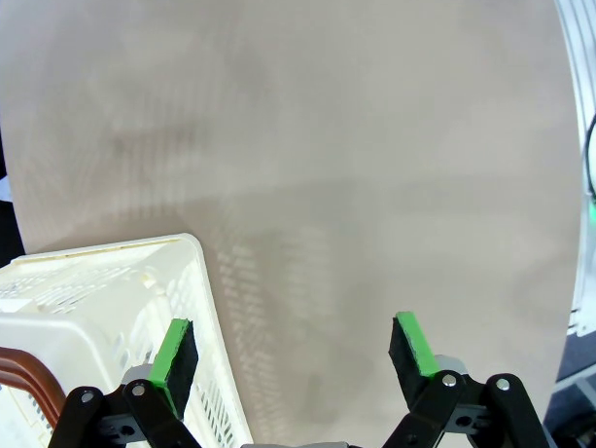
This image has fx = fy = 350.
How much distance lies between the basket wall at (x=111, y=309) and point (x=557, y=140), point to point?
Answer:
37.1 cm
Camera-wise, point (x=103, y=383) or the basket wall at (x=111, y=309), which is closer?
Answer:
Point (x=103, y=383)
How far are point (x=424, y=18) and point (x=138, y=214) from each other?
Answer:
30.2 cm
Estimate the distance from the camera to point (x=424, y=18).
Answer:
24.3 cm
Next, the distance between point (x=538, y=399) and point (x=103, y=383).
Answer:
45.2 cm
Estimate the distance from the camera to point (x=94, y=410).
Answer:
7.6 cm
depth of point (x=557, y=140)
Answer:
25.6 cm
